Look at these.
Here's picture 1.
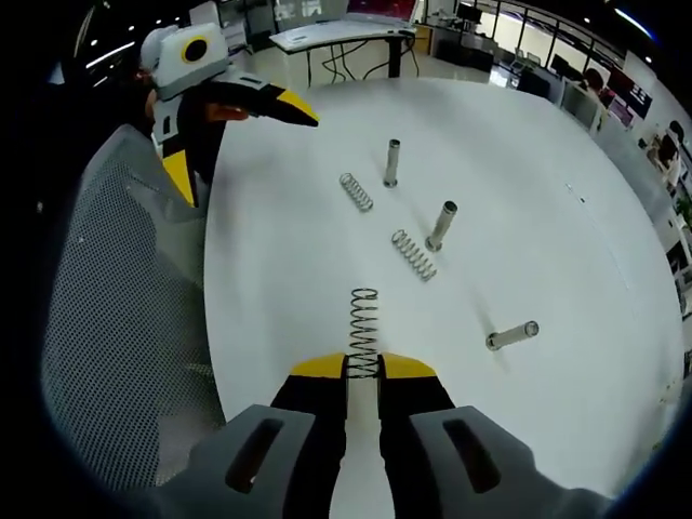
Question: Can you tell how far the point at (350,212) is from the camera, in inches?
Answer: From where the picture was taken, the point at (350,212) is about 9.3 in away.

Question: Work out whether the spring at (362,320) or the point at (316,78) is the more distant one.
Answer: Out of the spring at (362,320) and the point at (316,78), the one further from the camera is the point at (316,78).

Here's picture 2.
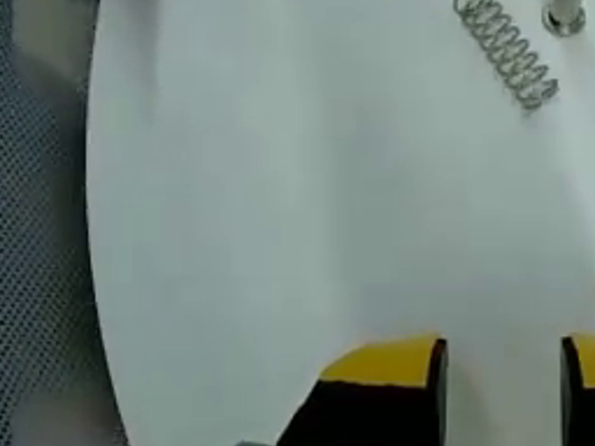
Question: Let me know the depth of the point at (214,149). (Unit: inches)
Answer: From where the picture was taken, the point at (214,149) is about 8.1 in away.

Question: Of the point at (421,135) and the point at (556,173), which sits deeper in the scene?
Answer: Between the point at (421,135) and the point at (556,173), the greater distance from the camera belongs to the point at (421,135).

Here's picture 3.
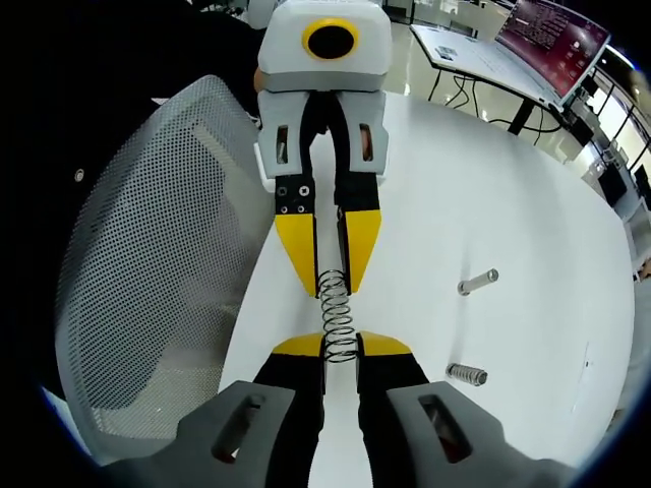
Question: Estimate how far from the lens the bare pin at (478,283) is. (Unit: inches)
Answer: The range from the camera to the bare pin at (478,283) is 6.6 in.

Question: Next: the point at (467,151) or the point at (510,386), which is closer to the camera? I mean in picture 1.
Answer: The nearer to the camera, of the point at (467,151) and the point at (510,386), is the point at (510,386).

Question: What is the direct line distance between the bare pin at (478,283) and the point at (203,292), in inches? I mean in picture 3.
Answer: Measured point to point, the bare pin at (478,283) and the point at (203,292) are 11.2 in apart.

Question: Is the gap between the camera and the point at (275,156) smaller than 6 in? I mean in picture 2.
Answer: nope

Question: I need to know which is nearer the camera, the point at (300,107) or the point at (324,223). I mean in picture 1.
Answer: Of the point at (300,107) and the point at (324,223), the one in front from the camera's view is the point at (300,107).

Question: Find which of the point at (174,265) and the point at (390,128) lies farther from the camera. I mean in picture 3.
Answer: Checking the point at (174,265) against the point at (390,128), the farther from the camera turns out to be the point at (390,128).

